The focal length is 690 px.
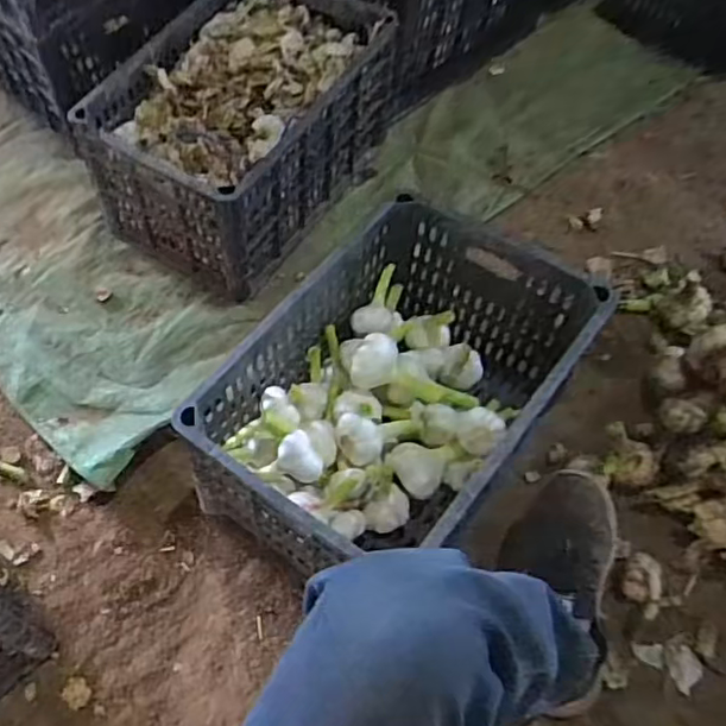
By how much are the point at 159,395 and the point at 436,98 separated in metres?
0.843

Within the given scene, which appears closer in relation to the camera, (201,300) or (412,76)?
(201,300)

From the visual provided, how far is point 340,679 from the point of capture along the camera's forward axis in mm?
374

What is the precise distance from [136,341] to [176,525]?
0.307 metres

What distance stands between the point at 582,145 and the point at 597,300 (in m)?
0.668

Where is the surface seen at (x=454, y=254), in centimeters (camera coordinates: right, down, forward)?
(11.3, -13.8, 97.4)

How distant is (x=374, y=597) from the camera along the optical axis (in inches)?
15.18

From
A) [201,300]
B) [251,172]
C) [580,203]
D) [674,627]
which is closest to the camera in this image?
[674,627]

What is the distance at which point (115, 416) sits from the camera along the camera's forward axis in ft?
3.129

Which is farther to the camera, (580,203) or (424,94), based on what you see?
(424,94)

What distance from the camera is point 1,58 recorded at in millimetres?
1267

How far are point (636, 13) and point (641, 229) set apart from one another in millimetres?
553

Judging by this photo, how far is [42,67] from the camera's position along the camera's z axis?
3.725 ft

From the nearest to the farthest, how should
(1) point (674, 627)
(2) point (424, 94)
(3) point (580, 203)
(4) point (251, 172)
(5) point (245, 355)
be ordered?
(5) point (245, 355) → (1) point (674, 627) → (4) point (251, 172) → (3) point (580, 203) → (2) point (424, 94)

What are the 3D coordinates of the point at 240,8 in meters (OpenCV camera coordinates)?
(-0.215, -0.584, 1.196)

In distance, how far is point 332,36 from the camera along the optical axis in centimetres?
118.4

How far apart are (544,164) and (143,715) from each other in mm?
1126

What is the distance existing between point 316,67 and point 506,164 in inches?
16.43

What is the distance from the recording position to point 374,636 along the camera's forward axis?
1.229ft

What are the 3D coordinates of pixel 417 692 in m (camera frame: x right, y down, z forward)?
(0.028, 0.180, 0.370)

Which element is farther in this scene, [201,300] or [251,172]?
[201,300]

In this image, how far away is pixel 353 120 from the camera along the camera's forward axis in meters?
1.205

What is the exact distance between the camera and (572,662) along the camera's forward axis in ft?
2.224
